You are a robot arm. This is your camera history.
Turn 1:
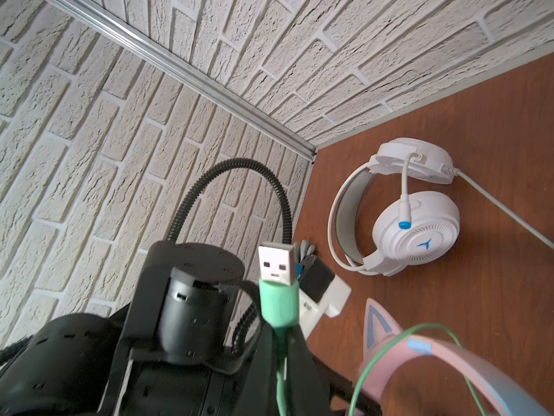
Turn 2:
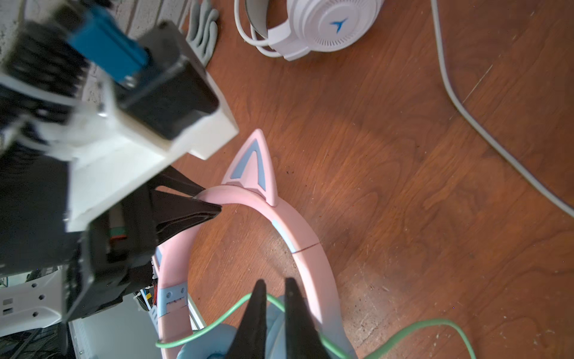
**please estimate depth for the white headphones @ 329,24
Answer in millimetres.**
Approximately 207 mm

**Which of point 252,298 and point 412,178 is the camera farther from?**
Point 412,178

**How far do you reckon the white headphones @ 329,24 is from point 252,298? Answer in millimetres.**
Approximately 238 mm

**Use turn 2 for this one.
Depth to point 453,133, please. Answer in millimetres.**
Approximately 194 mm

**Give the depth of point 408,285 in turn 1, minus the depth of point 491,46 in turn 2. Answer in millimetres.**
140 mm

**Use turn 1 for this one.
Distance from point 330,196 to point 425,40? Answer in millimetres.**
Approximately 309 mm

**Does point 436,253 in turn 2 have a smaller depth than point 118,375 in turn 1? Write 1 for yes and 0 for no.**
0

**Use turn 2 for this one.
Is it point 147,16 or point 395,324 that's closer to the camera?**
Point 395,324

